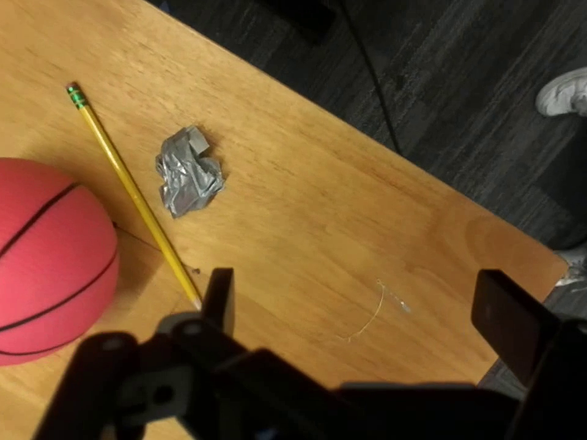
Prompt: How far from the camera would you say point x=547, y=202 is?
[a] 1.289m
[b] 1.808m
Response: [a] 1.289m

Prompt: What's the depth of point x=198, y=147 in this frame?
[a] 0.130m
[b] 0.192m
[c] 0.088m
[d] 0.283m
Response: [d] 0.283m

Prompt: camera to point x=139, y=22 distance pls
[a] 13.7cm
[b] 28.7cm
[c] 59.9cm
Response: [b] 28.7cm

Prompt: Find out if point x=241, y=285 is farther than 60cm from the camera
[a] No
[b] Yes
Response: [a] No

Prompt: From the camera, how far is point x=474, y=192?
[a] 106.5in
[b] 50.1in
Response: [b] 50.1in

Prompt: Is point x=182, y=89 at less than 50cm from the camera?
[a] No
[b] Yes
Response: [b] Yes

